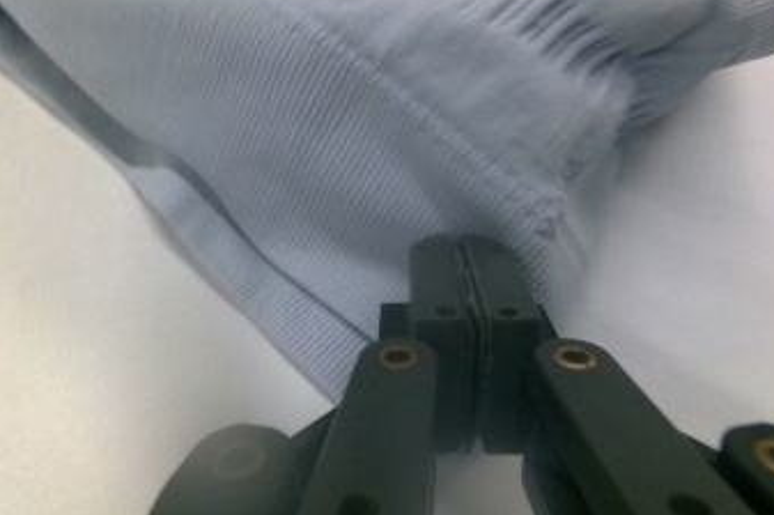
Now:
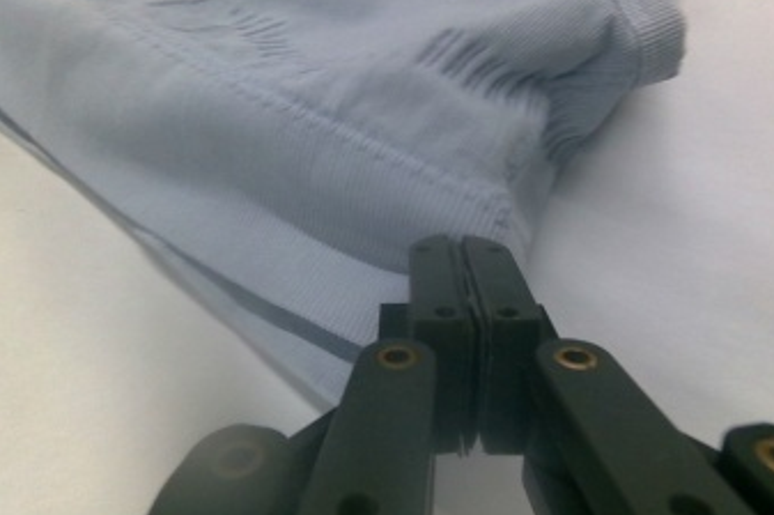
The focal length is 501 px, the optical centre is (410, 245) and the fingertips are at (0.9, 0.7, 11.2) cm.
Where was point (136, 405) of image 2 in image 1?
[142, 398]
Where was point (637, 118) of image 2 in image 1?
[710, 103]
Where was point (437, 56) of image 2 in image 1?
[515, 12]
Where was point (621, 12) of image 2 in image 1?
out of view
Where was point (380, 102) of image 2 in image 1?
[437, 59]
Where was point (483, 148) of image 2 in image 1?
[544, 140]
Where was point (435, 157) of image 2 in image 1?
[486, 141]
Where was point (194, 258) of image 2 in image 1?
[207, 227]
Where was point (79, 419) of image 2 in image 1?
[79, 410]
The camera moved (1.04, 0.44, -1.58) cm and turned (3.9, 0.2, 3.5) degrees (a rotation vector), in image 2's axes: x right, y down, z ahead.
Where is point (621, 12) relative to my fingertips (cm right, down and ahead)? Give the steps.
In image 1: out of view, so can't triangulate
Estimated depth ≈ 12.1 cm
Right of the camera = (x - centre x) × depth / focal length = (621 - 410) × 12.1 / 501 = 5.1 cm
Down from the camera = (y - centre y) × depth / focal length = (12 - 245) × 12.1 / 501 = -5.6 cm
Offset = (right, down, depth) - fingertips = (5.1, -5.6, 12.1) - (0.9, 0.7, 11.2) = (4.2, -6.3, 0.9) cm
Is that point where the fingertips would close? no
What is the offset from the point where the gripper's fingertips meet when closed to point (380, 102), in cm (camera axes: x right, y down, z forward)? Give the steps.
In image 1: (437, 59)
Lens distortion: small
Corrected for the turn = (437, 59) rotated by (-3.9, -0.2, -3.5) degrees = (425, 96)
Disparity in x = 425 - 380 = 45 px
Pixels from centre = 425 - 410 = 15 px
Depth = (focal length × move right - pixels from centre × move ahead) / disparity = (501 × 1.04 - 15 × (-1.58)) / 45 = (521.04 - (-23.7)) / 45 = 544.74 / 45 = 12.1 cm
Right of the camera = (x - centre x) × depth / focal length = (380 - 410) × 12.1 / 501 = -0.7 cm
Down from the camera = (y - centre y) × depth / focal length = (102 - 245) × 12.1 / 501 = -3.5 cm
Offset = (right, down, depth) - fingertips = (-0.7, -3.5, 12.1) - (0.9, 0.7, 11.2) = (-1.6, -4.2, 0.9) cm
Is that point where the fingertips would close? no
